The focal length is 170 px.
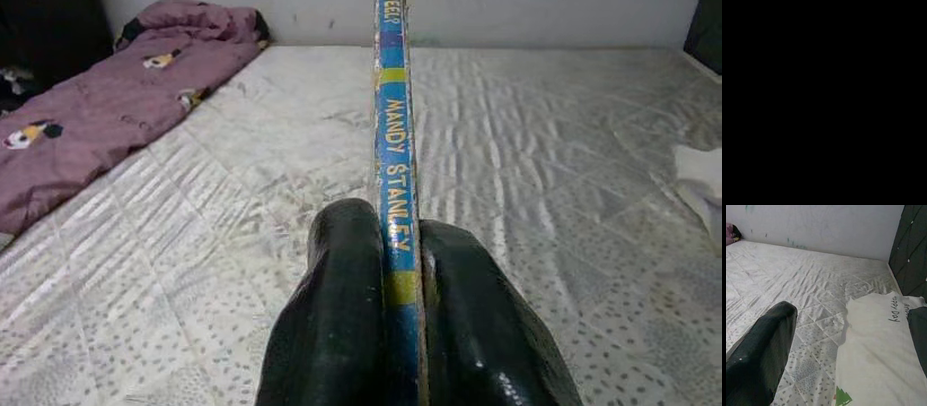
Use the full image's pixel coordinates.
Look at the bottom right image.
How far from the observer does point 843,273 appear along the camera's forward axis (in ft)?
3.642

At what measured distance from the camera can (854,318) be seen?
570 millimetres

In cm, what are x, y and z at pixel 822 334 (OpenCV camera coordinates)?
(-1.3, 10.9, 65.5)

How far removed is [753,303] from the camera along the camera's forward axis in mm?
773

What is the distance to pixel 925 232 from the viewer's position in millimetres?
759

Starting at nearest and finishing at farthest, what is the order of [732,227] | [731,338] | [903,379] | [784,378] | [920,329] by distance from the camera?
[920,329], [903,379], [784,378], [731,338], [732,227]

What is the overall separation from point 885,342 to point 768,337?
40.2 cm

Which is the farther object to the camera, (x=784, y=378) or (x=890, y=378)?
(x=784, y=378)

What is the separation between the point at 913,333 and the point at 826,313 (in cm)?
66.6

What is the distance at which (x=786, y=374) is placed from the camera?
1.669 ft

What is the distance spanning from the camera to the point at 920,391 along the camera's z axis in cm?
31.4

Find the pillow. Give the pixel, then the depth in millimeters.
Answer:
(880,339), 432 millimeters

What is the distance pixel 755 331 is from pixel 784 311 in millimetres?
20

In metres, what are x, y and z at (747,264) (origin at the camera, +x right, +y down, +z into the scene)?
(-0.496, -0.259, 1.103)

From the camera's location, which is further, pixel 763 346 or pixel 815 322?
pixel 815 322

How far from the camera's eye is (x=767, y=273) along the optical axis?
1.026 metres

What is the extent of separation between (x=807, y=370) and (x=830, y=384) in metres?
0.081

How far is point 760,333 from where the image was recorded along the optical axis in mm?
68
